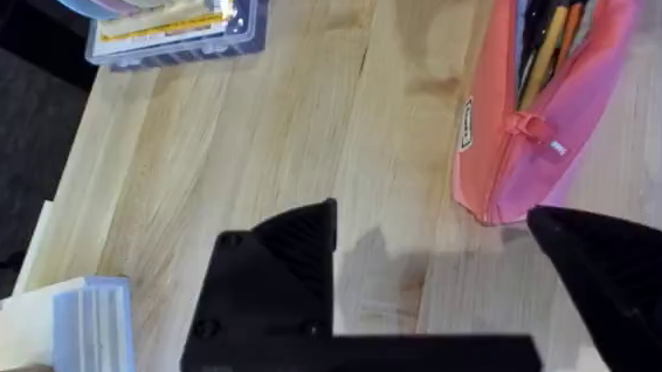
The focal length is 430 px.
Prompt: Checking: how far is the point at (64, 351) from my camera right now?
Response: 14.1 inches

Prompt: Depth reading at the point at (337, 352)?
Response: 3.6 inches

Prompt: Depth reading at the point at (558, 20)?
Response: 12.2 inches

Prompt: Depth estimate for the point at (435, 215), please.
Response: 13.5 inches

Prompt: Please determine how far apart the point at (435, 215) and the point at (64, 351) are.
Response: 12.9 inches

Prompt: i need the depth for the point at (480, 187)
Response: 11.4 inches

